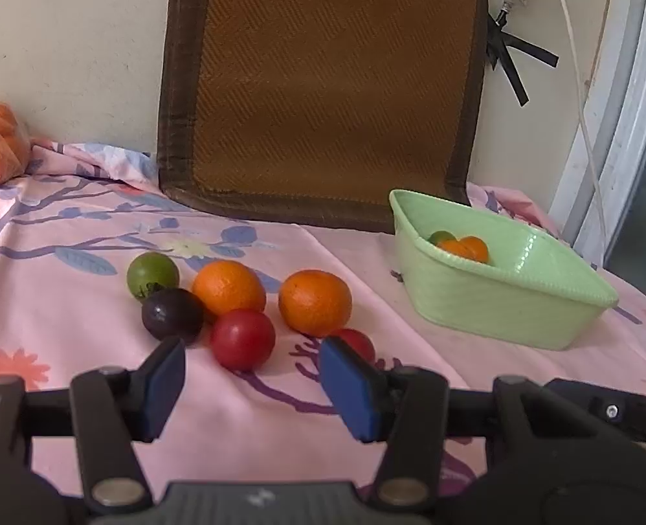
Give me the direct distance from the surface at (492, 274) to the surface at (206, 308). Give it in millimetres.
approximately 168 mm
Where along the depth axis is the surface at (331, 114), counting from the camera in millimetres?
approximately 497 mm
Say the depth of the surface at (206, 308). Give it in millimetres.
approximately 227 mm
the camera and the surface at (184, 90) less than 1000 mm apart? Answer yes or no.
yes
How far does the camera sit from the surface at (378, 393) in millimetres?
approximately 105 mm
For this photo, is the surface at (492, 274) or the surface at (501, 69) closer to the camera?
the surface at (492, 274)
